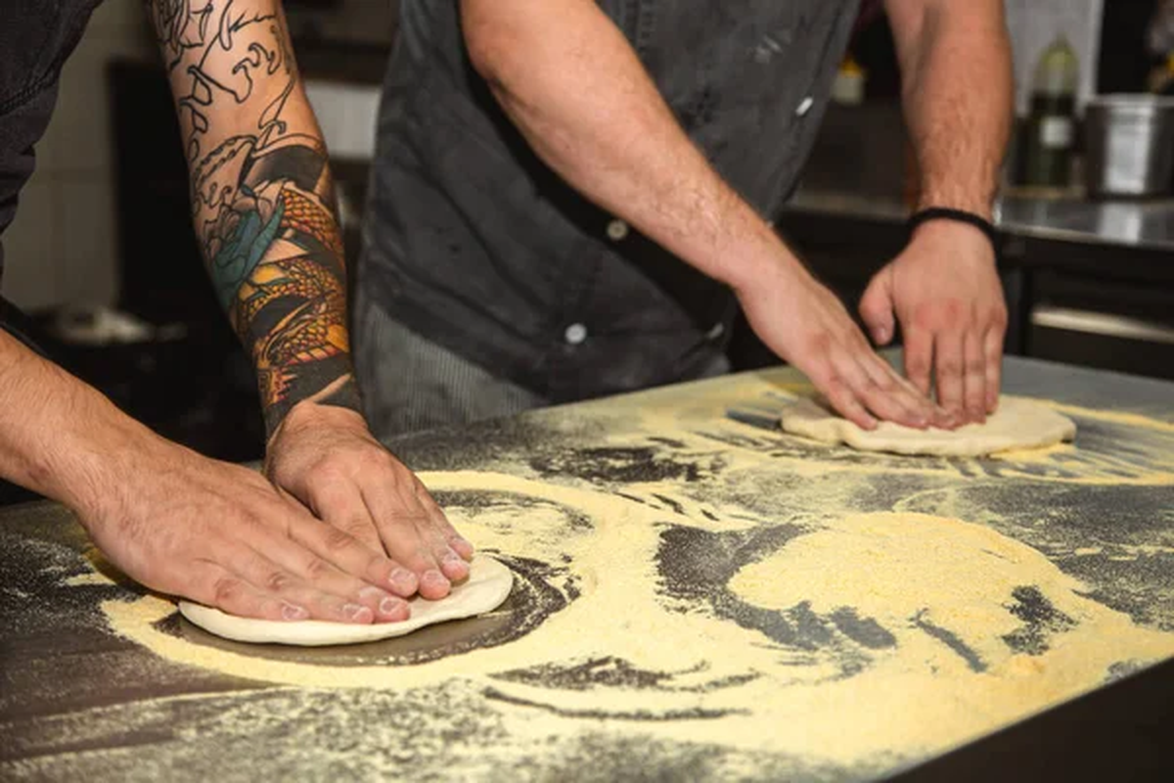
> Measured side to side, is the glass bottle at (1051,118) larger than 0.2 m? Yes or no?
No
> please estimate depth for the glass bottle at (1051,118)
3.640 m
